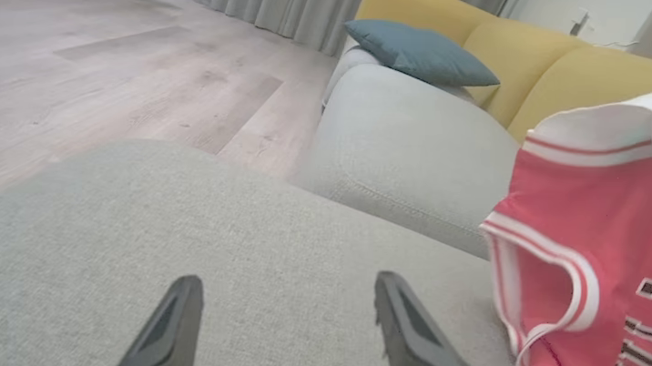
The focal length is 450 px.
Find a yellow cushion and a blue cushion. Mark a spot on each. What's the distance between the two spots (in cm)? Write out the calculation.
Yellow cushion: at (518, 48), depth ≈ 171.1 cm
Blue cushion: at (413, 50), depth ≈ 157.4 cm
Offset in the image plane ≈ 45.7 cm
Depth offset = 171.1 - 157.4 = 13.7 cm
Total distance = √(offset in the image plane² + depth offset²) = √(45.7² + 13.7²) = 47.7 cm
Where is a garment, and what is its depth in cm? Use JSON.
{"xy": [647, 308], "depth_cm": 28.7}
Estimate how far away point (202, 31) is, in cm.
266.7
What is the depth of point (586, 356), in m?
0.285
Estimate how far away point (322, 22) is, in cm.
340.0
